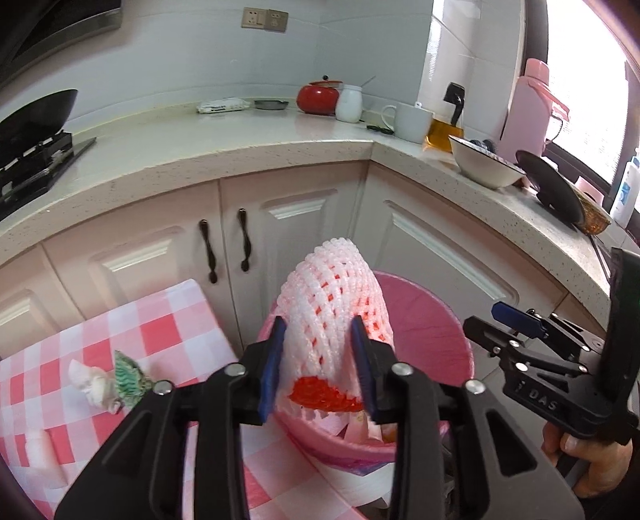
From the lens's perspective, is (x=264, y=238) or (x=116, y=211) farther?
(x=264, y=238)

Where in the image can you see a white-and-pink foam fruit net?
(332, 296)

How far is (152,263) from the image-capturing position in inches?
12.43

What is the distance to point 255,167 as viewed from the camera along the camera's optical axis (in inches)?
12.07

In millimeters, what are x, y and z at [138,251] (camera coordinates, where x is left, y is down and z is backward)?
(266, -17, -293)

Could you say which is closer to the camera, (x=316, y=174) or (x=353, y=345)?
(x=353, y=345)

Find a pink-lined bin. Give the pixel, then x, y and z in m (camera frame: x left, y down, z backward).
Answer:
(424, 296), at (-0.142, 0.045, -0.308)

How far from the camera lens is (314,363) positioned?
0.105m

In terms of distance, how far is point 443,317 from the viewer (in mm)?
288

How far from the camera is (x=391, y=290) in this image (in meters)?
0.333

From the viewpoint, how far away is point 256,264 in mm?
459

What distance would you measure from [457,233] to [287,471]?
0.409 meters

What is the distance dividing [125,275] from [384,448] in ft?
1.302

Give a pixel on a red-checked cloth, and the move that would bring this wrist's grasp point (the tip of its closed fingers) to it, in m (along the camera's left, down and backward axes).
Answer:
(160, 332), offset (0.217, 0.061, -0.148)

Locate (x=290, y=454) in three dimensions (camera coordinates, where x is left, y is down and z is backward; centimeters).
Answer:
(2.9, 19.7, -19.8)

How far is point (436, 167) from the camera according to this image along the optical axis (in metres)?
0.329

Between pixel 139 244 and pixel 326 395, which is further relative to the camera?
pixel 139 244

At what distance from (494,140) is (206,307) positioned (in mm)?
962

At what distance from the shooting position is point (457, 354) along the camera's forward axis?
253 mm
